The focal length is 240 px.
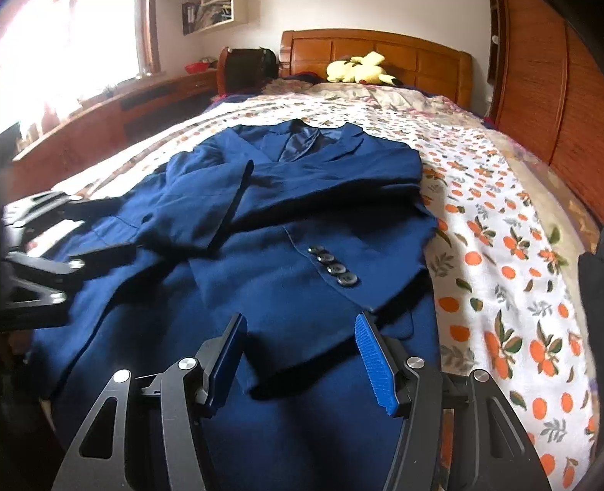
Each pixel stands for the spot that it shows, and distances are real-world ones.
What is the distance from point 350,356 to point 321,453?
0.055 meters

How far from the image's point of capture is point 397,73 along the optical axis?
1253 millimetres

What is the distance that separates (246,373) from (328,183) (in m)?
0.196

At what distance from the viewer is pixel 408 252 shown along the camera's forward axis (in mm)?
178

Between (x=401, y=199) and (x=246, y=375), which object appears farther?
(x=401, y=199)

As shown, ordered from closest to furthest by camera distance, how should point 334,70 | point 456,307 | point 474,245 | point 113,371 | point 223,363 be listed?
point 223,363 → point 113,371 → point 456,307 → point 474,245 → point 334,70

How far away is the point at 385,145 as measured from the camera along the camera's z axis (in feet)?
1.321

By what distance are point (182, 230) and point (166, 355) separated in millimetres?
113

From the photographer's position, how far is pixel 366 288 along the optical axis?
0.149 m

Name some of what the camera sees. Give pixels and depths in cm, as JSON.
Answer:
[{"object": "bed", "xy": [506, 265], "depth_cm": 20.0}, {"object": "blue jacket", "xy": [287, 227], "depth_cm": 21.2}]

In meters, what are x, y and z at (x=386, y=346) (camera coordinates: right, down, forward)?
(0.033, 0.039, 0.082)

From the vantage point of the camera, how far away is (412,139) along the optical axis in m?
0.510

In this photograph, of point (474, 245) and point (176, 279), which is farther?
point (474, 245)

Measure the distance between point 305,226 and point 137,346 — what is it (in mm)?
172

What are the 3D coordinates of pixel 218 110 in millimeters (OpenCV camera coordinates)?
(-393, -646, 942)

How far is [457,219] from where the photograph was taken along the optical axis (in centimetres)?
26.0

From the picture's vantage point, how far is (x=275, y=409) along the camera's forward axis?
0.098 m

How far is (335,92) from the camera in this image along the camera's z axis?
1.189 m
